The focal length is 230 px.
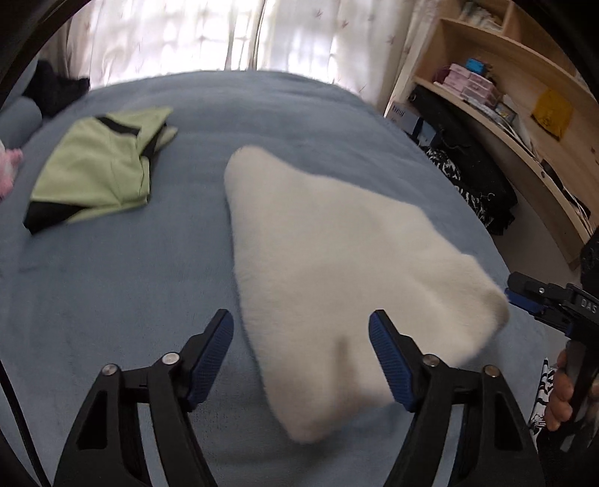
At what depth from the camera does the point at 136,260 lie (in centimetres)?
22.3

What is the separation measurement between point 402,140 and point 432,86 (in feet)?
1.709

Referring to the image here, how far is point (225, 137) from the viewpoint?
41.3 centimetres

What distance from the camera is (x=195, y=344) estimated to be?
7.9cm

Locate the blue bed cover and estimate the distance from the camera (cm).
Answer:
(112, 285), 19.6 cm

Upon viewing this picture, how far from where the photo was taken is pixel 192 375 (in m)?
0.064

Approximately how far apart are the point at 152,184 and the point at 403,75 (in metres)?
1.359

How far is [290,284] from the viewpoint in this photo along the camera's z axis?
182 mm

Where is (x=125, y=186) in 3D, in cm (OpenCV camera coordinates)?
(-23.8, -9.3, 24.2)

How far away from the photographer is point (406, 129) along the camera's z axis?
103.8cm

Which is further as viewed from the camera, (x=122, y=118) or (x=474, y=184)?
(x=474, y=184)

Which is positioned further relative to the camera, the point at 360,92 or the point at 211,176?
the point at 360,92

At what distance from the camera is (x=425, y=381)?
6.2 cm

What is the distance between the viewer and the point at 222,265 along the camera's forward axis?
0.252m

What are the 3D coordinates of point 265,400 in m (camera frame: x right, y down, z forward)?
(-0.029, 0.131, 0.176)

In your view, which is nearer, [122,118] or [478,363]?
[478,363]

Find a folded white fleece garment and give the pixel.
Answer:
(330, 269)

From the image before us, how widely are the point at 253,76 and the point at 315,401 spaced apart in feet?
3.545

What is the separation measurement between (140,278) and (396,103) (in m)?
1.451
